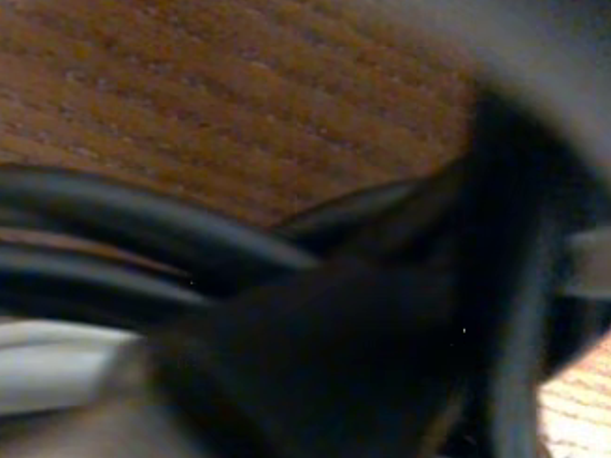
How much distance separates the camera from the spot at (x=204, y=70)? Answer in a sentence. The spot at (x=204, y=70) sits 3 in from the camera.
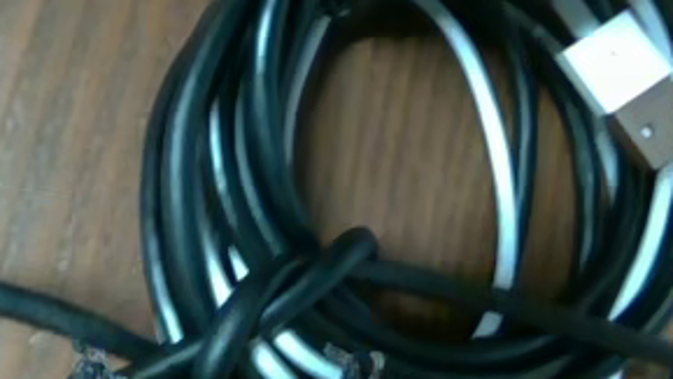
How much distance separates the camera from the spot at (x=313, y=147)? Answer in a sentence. The spot at (x=313, y=147) sits 6 in from the camera.
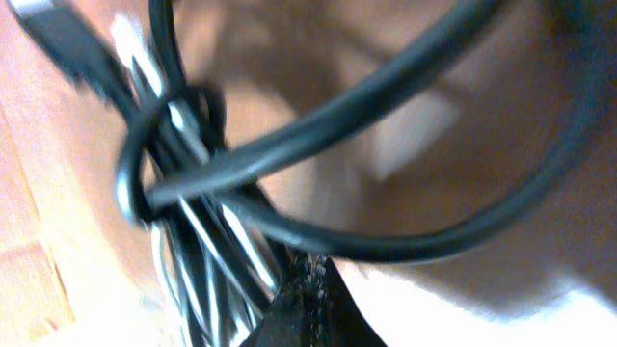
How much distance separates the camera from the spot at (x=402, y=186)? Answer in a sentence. The spot at (x=402, y=186) sits 3 in from the camera.
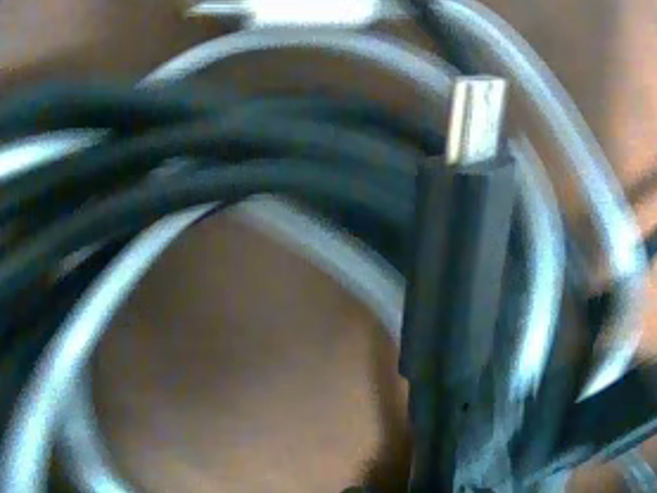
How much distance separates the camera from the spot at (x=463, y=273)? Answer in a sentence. The spot at (x=463, y=273) sits 3 in from the camera.
